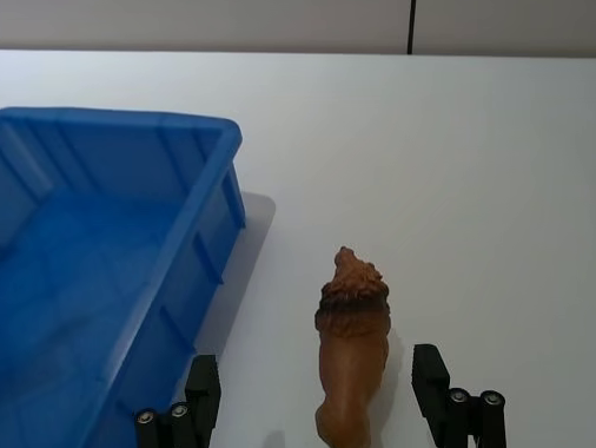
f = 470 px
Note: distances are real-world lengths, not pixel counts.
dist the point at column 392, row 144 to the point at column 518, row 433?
21.9 cm
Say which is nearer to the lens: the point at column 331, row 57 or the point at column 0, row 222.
the point at column 0, row 222
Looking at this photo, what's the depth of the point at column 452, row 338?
24.9 cm
